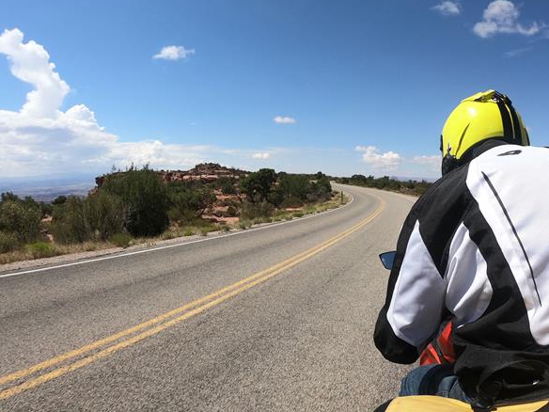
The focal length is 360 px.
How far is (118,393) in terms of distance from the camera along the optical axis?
314cm

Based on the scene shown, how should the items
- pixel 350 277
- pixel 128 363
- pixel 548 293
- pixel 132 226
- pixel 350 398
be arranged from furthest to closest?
pixel 132 226 → pixel 350 277 → pixel 128 363 → pixel 350 398 → pixel 548 293

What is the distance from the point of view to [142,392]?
316cm

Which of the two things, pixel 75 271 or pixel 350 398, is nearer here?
pixel 350 398

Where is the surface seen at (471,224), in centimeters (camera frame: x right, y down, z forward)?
(73, 7, 130)

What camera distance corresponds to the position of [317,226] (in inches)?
684

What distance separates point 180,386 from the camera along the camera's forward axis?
10.7 feet

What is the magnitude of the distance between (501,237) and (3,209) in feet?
67.7

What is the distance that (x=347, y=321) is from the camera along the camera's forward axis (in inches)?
196

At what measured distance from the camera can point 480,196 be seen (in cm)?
131

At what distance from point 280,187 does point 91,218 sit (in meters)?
33.3

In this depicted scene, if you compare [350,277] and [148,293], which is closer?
[148,293]

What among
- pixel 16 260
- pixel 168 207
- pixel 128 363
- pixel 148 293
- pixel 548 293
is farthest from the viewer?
pixel 168 207

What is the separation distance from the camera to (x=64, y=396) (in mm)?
3094

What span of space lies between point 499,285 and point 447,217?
0.99 feet

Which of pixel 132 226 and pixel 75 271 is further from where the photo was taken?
pixel 132 226

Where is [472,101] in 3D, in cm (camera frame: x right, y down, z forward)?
(114, -60, 204)

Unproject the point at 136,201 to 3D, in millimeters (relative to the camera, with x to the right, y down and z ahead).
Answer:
(-5832, -161, 15884)

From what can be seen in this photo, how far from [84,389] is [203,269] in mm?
4733

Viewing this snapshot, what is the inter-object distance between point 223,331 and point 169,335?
62cm

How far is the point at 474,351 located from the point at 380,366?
2695mm

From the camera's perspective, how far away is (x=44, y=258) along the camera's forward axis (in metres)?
9.44

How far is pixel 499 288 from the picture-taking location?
3.97 feet
